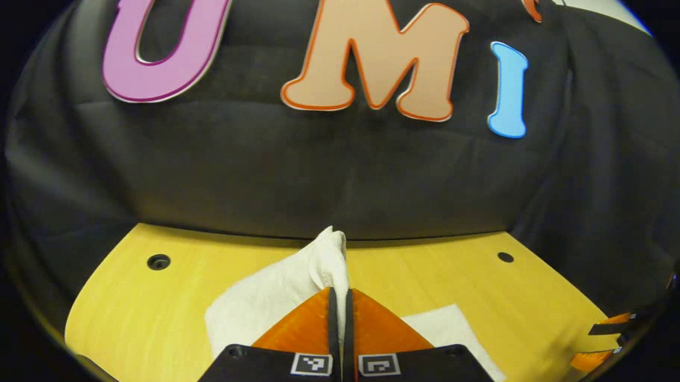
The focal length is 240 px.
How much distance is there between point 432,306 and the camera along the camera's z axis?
400 mm

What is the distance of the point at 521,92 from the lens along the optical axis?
41.6cm

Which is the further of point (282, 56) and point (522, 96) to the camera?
point (522, 96)

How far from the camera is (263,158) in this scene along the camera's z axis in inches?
16.67

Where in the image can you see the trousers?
(286, 290)

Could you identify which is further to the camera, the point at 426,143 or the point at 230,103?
the point at 426,143

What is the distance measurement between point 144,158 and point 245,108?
254mm

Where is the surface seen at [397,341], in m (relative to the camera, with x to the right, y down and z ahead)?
(0.023, 0.071, 0.079)

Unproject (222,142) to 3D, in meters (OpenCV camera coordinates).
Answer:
(-0.213, -0.098, 0.388)

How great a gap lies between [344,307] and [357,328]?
0.080 feet

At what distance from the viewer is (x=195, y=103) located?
32.9cm

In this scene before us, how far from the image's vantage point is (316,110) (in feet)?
1.234

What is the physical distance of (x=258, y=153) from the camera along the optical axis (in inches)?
16.38

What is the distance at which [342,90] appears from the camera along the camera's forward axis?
14.19 inches

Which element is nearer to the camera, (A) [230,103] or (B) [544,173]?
(A) [230,103]

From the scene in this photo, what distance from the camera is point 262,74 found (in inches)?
12.87

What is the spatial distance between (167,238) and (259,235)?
27.0 cm

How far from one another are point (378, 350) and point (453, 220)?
0.606 meters
